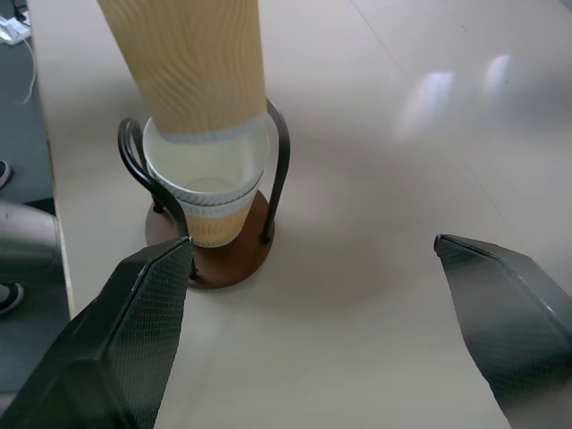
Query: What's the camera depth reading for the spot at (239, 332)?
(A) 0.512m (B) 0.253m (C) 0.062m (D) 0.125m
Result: B
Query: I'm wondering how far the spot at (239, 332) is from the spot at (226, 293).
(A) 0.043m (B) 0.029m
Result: B
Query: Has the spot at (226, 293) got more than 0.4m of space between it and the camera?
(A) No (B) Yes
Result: A
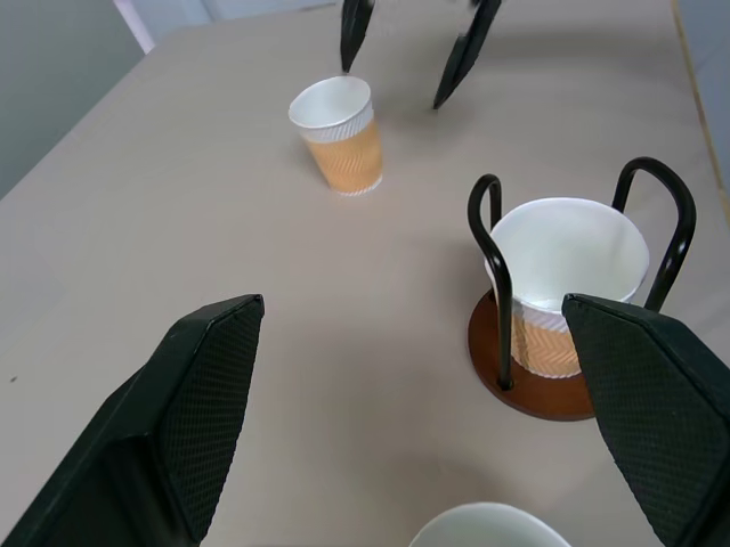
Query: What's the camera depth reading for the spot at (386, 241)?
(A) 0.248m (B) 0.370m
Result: B
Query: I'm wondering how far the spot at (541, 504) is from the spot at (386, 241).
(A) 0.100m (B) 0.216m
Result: B
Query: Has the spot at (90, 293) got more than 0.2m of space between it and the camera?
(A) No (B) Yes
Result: B
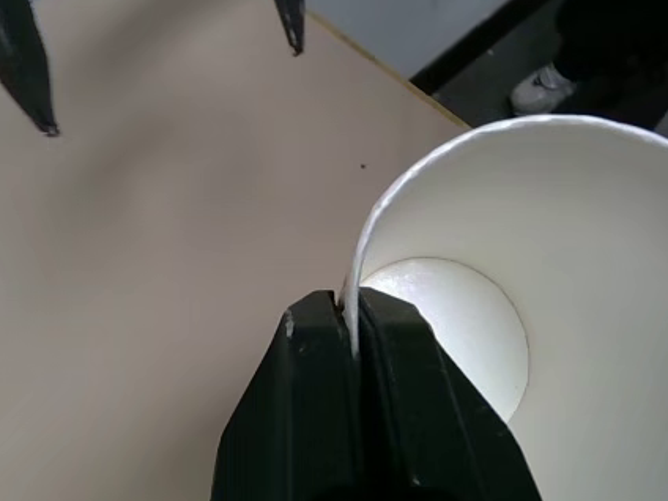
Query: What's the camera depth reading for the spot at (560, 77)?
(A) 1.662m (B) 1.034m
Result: B
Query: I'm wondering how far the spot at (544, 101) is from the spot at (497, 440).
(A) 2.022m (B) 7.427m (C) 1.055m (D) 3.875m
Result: C
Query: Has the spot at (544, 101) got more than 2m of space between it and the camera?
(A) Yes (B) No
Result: B
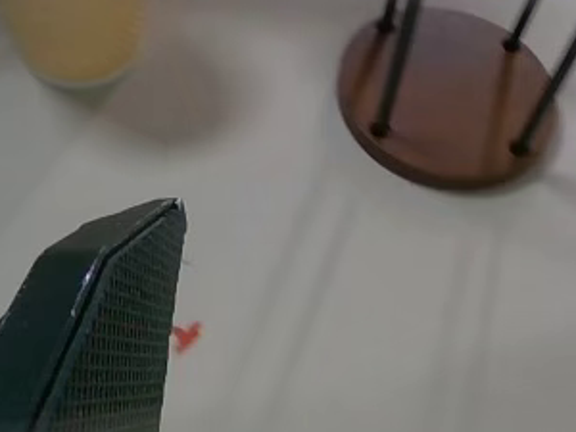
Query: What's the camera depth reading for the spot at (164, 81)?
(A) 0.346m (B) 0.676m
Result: A
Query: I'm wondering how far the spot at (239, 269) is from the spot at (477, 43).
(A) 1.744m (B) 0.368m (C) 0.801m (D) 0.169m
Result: D
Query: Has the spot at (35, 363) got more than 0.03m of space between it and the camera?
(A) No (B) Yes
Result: B
